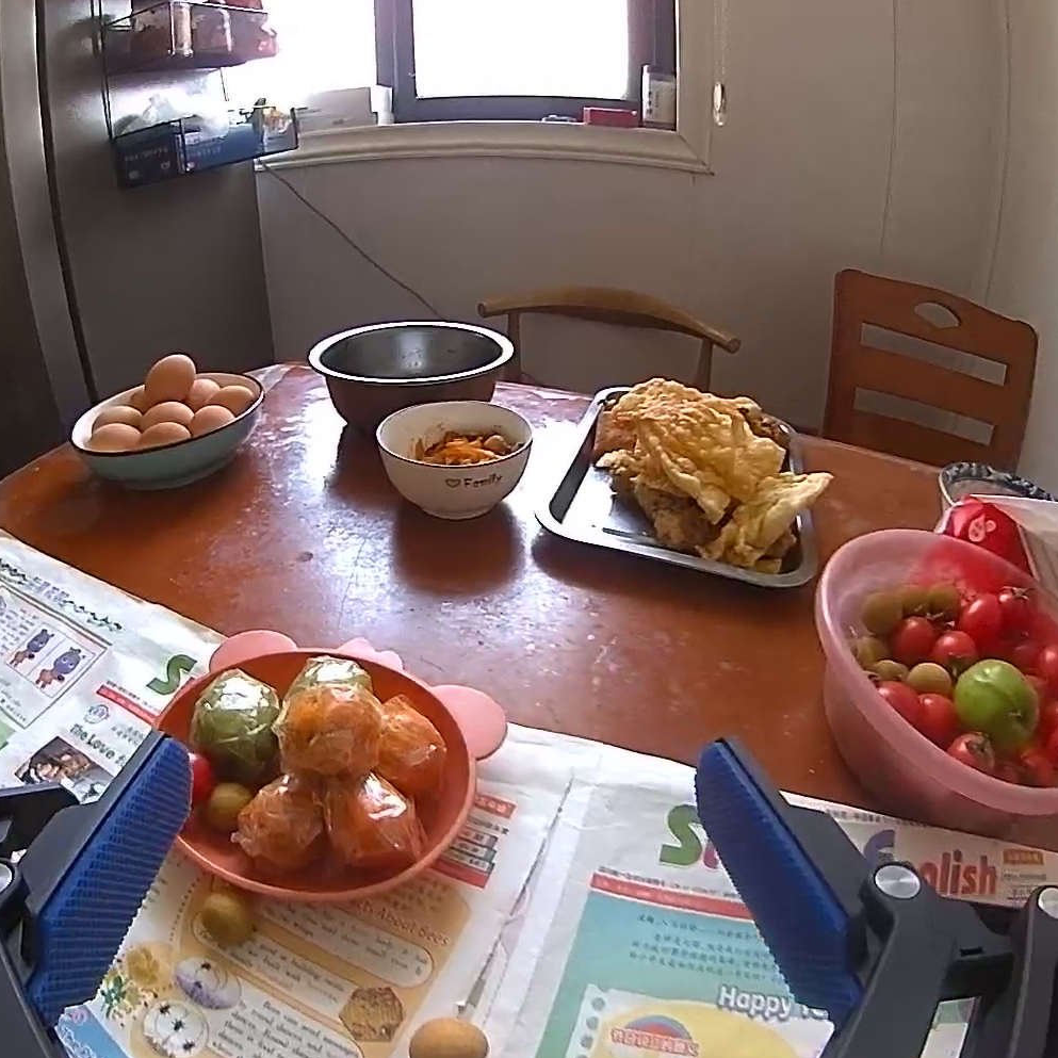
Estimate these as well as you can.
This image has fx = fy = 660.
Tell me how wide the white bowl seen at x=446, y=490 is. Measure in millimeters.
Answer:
About 98 millimeters across.
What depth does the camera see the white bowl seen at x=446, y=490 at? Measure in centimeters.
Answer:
The white bowl seen at x=446, y=490 sits about 43.5 centimeters away.
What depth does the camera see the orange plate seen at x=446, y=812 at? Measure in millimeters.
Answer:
The depth is 259 millimeters.
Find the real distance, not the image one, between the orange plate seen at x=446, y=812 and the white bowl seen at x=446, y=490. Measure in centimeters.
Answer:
Roughly 23.3 centimeters in a straight line.
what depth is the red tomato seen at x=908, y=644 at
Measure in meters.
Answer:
Depth: 0.300 meters.
